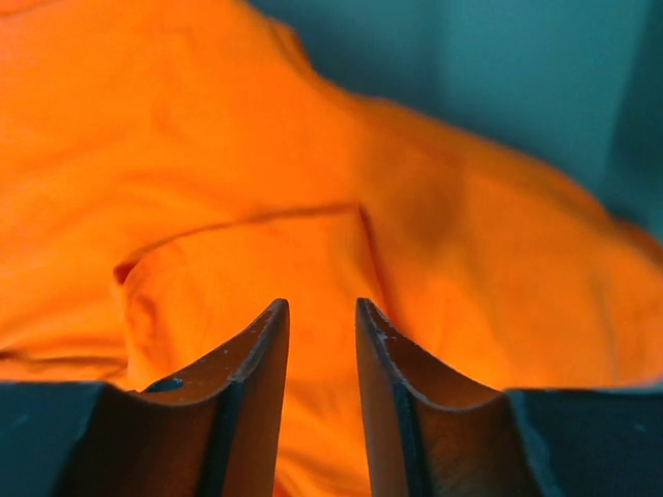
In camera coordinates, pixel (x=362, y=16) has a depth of 157 millimetres.
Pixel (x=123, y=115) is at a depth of 194 millimetres.
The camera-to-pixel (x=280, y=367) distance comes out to 123 millimetres.
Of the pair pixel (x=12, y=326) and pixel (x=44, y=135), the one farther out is pixel (x=12, y=326).
